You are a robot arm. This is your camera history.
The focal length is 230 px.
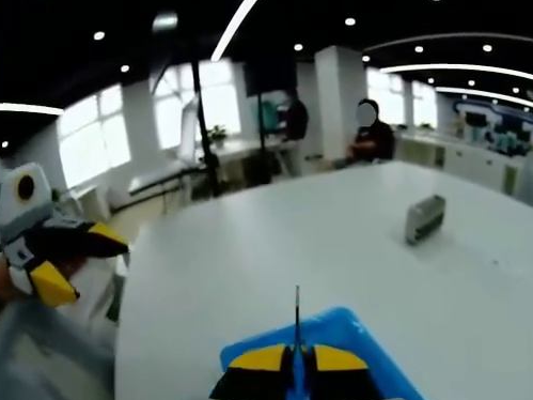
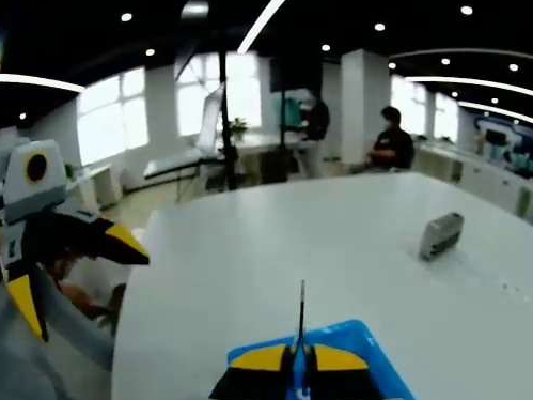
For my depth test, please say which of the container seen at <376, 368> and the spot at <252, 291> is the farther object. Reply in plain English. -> the spot at <252, 291>
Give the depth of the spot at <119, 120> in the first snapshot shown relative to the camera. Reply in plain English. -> Somewhere near 3.19 m.
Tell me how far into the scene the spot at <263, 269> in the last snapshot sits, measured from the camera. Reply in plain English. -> Maybe 0.34 m.
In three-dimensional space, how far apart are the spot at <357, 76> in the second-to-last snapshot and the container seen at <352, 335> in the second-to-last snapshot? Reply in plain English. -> I get 4.23 m.
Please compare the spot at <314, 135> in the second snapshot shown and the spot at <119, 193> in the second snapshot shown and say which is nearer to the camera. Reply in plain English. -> The spot at <314, 135> in the second snapshot shown is nearer.
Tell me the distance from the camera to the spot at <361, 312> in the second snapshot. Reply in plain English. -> It's roughly 0.24 m from the lens.
